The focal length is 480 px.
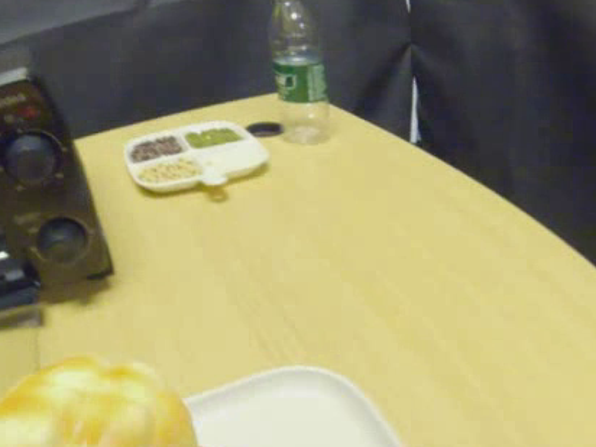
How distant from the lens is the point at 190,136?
0.55 m

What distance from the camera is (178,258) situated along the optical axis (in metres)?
0.37

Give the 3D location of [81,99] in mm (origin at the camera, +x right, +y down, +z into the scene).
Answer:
(-350, -254, 712)

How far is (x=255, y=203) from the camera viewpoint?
0.45m

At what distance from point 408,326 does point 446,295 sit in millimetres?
50

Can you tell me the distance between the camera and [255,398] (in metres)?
0.26

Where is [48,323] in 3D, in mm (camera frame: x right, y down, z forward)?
(-181, 84, 297)

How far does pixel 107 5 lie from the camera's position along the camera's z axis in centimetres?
67.7

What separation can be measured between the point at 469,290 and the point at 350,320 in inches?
4.32

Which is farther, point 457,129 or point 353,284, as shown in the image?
point 457,129

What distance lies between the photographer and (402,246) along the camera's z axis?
397 millimetres

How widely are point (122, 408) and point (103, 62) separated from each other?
76.1 centimetres

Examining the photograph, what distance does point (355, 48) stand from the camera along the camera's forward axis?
0.94 metres

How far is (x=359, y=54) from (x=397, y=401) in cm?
86.9

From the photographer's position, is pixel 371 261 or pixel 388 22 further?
pixel 388 22

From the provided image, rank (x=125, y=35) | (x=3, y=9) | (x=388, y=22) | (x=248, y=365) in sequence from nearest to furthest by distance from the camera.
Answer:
(x=248, y=365) → (x=3, y=9) → (x=125, y=35) → (x=388, y=22)

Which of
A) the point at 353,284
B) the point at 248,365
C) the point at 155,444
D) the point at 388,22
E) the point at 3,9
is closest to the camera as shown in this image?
the point at 155,444

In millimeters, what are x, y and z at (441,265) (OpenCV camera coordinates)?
(124, 34, 376)

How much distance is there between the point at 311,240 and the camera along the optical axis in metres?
0.40

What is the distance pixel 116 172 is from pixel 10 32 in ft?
1.31

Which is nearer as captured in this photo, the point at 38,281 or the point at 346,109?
the point at 38,281

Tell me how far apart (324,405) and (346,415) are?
1.5 cm

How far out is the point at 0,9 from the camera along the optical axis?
58.4 cm
